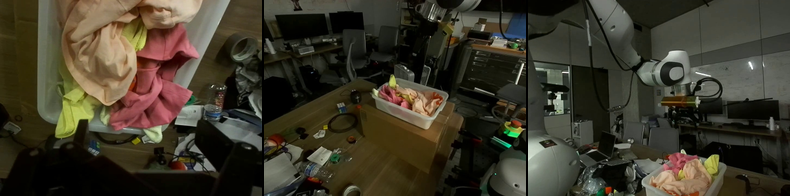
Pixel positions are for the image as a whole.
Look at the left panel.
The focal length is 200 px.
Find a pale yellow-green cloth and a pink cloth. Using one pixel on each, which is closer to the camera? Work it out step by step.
Pale yellow-green cloth: at (154, 134), depth ≈ 40.5 cm
Pink cloth: at (150, 100), depth ≈ 35.5 cm
Comparison: 35.5 < 40.5
Closer: pink cloth
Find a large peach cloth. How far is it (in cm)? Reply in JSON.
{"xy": [101, 59], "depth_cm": 31.8}
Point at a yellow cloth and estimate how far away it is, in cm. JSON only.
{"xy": [74, 111], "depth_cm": 39.4}
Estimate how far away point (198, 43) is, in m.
0.327
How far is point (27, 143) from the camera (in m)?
0.932
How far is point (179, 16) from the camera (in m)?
0.285
